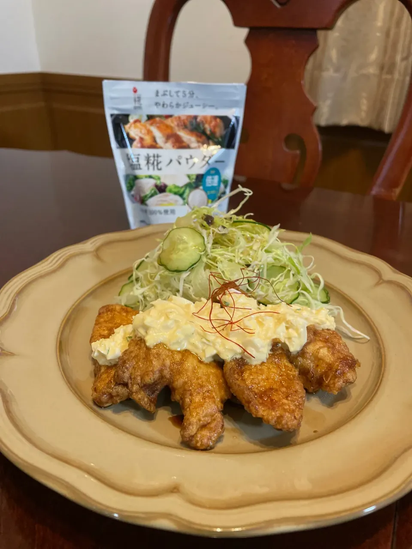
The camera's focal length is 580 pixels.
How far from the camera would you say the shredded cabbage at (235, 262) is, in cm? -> The camera is separated from the shredded cabbage at (235, 262) by 40.7 cm.
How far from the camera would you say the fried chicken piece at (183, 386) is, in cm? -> The camera is separated from the fried chicken piece at (183, 386) by 31.9 cm.
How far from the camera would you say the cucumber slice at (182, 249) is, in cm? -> The camera is separated from the cucumber slice at (182, 249) by 38.9 cm.
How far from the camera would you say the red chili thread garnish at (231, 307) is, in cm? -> The camera is separated from the red chili thread garnish at (231, 307) by 34.6 cm.
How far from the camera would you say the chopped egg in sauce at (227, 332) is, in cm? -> The camera is separated from the chopped egg in sauce at (227, 332) by 33.0 cm.
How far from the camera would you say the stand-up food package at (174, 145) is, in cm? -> The camera is separated from the stand-up food package at (174, 145) by 49.4 cm.
